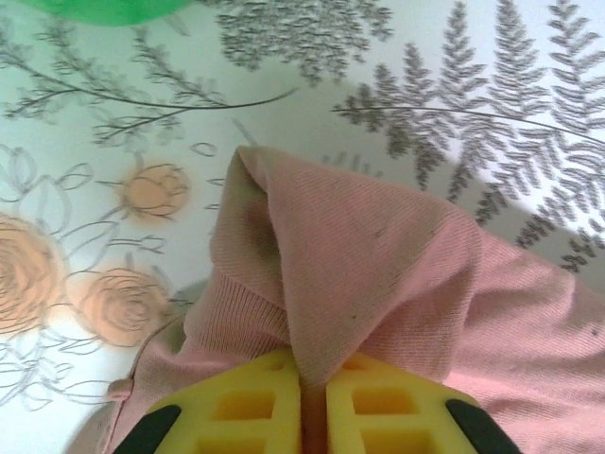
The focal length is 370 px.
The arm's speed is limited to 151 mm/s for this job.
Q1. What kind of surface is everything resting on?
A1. A white surface with a plant and flower print

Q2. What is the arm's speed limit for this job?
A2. The arm's speed limit is 151 mm/s.

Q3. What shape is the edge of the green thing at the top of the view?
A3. Curved and rounded

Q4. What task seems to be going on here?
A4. The gripper seems to be picking up or folding a piece of pink cloth.

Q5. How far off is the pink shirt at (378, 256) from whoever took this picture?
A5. Depth: 9.0 cm.

